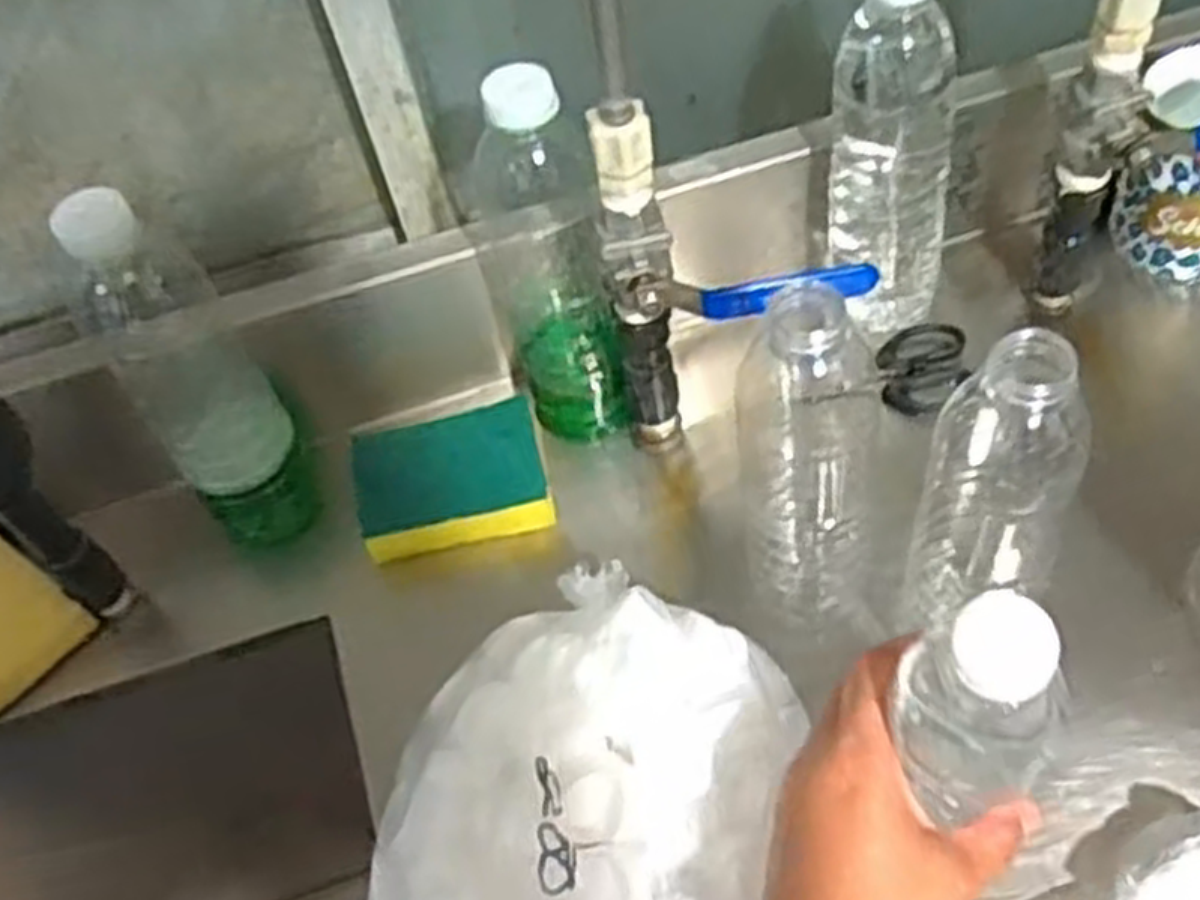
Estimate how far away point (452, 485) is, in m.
0.61
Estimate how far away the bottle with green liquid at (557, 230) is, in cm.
59.1
